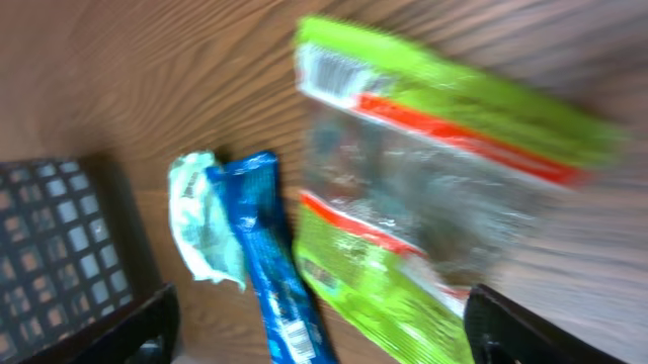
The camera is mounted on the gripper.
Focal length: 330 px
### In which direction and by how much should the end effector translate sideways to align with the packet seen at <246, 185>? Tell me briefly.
From here, 5.4 centimetres to the left.

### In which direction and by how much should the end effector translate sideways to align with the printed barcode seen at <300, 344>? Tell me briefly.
From here, 1.7 centimetres to the left.

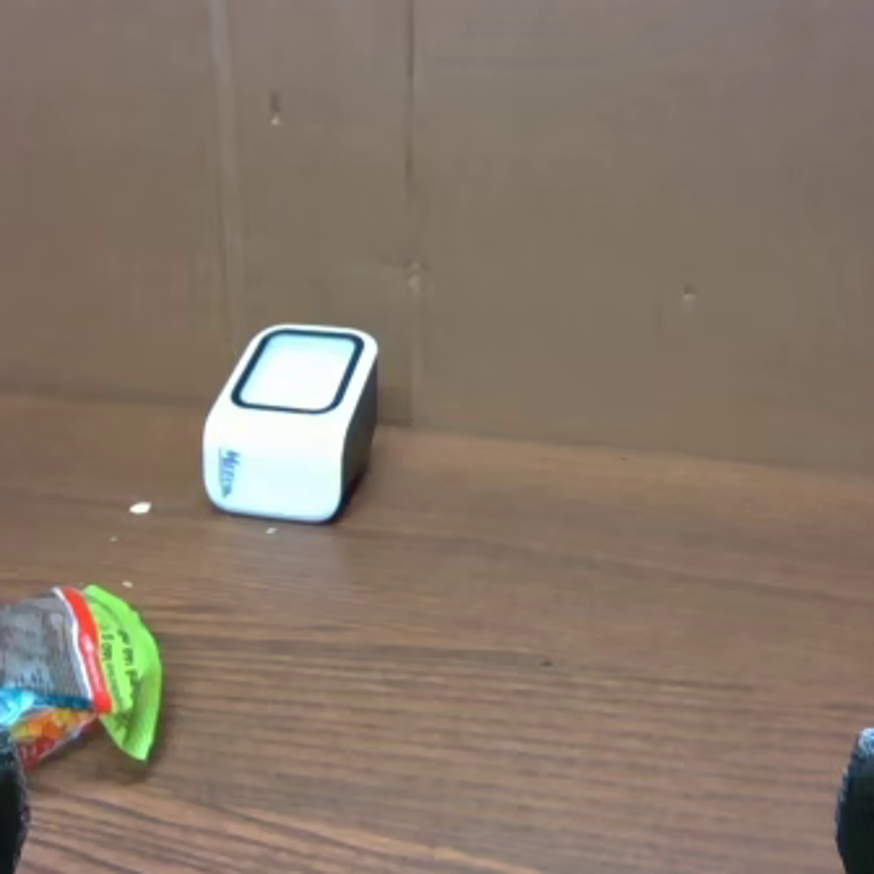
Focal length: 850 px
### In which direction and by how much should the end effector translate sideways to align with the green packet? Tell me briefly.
From here, 15.3 centimetres to the left.

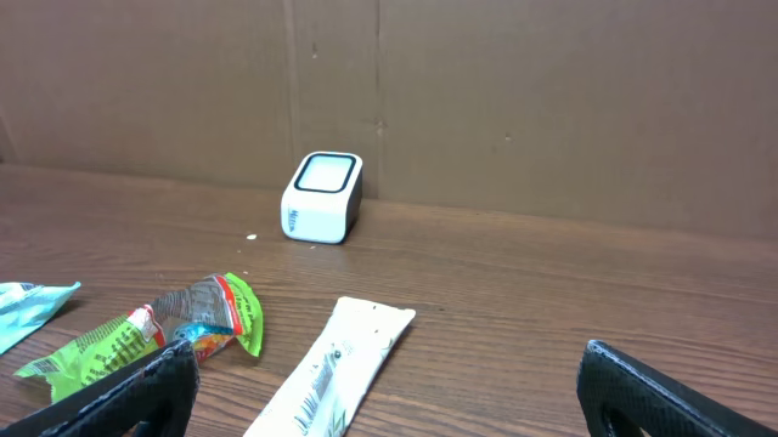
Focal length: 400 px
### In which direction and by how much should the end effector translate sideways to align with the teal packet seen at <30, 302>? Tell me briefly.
From here, 33.6 centimetres to the left.

